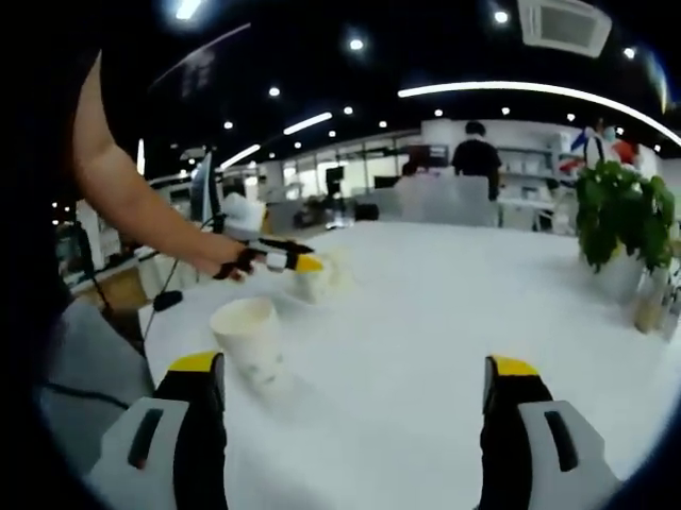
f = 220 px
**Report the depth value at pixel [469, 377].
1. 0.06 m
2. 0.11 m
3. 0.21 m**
3

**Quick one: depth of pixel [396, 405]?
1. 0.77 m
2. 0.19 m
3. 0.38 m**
2

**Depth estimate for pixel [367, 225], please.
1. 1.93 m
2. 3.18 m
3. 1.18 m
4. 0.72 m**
3

